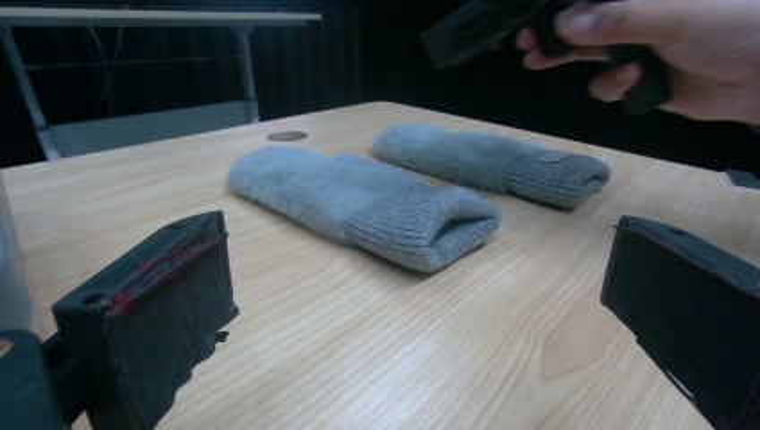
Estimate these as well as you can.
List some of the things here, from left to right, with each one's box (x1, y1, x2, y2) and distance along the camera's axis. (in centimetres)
gray fuzzy mitten: [228, 147, 500, 272], 23.4 cm
gray fuzzy mitten: [373, 124, 611, 210], 33.8 cm

